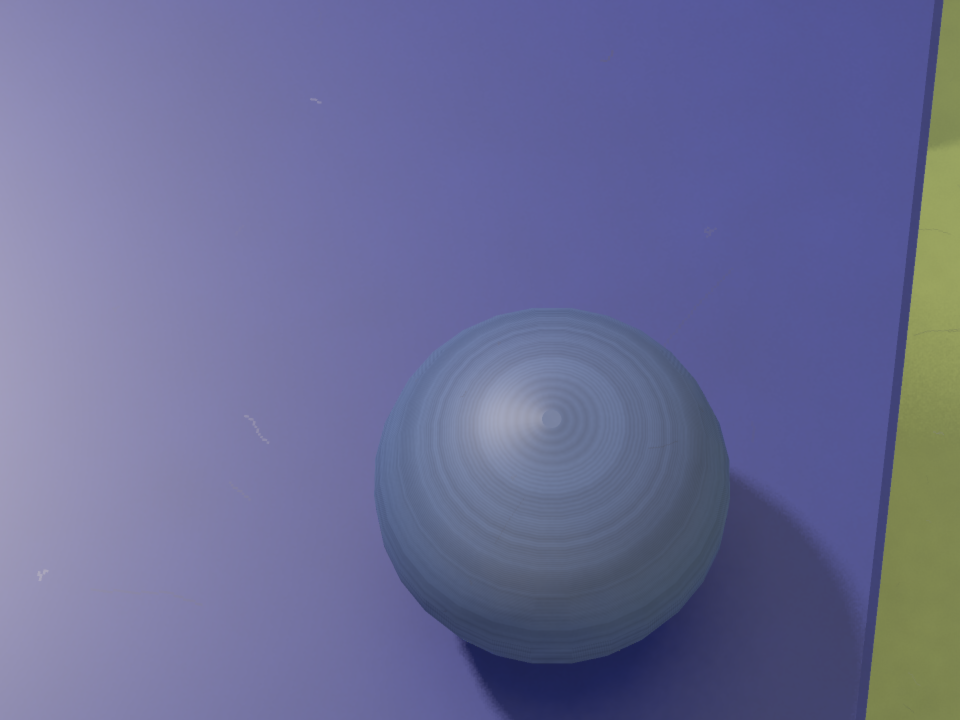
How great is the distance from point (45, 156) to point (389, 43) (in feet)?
0.249

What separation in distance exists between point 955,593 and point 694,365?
796 mm

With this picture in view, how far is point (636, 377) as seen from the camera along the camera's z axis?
1.898 feet

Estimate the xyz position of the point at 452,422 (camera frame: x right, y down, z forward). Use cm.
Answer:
(-0.5, 1.1, 57.5)

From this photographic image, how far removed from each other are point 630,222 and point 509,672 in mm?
99

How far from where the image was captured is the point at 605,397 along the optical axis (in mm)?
573

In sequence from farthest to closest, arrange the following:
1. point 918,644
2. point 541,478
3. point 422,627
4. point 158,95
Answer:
1. point 918,644
2. point 158,95
3. point 422,627
4. point 541,478

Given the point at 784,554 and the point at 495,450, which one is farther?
the point at 784,554

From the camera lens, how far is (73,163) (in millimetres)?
666

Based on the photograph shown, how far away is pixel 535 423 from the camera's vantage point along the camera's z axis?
570 millimetres

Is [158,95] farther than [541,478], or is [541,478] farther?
[158,95]

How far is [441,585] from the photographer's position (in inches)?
22.86

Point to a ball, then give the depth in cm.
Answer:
(552, 485), 56.7 cm

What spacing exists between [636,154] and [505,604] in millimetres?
127

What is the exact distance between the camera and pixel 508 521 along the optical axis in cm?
56.9

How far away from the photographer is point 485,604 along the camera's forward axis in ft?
1.895

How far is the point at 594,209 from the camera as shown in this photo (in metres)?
0.660

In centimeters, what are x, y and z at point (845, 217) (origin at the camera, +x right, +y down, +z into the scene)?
(7.5, -2.9, 65.8)
